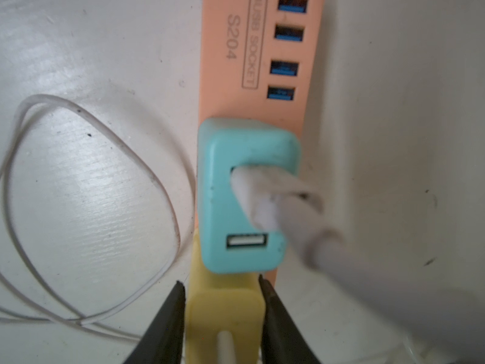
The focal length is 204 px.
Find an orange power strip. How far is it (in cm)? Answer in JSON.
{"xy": [220, 94], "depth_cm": 9.0}
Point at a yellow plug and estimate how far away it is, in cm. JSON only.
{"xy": [225, 311], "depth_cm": 7.1}
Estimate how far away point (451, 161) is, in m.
0.143
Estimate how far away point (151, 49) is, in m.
0.107
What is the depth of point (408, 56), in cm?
11.9
